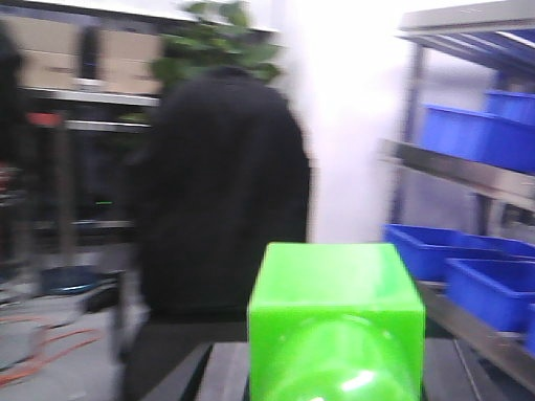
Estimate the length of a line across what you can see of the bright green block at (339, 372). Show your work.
Real size ≈ 2.9 cm
Edge pixels: (249, 372), (422, 372)
Size in pixels = 422 - 249 = 173 px
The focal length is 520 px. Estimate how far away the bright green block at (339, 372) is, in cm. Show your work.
Depth = focal length * real size / size in pixels = 520 * 2.9 / 173 = 8.7 cm
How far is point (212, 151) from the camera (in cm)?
142.2
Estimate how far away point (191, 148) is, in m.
1.406
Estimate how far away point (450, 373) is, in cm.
9.7
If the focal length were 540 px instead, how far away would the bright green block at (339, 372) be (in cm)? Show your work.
Depth = focal length * real size / size in pixels = 540 * 2.9 / 173 = 9.1 cm
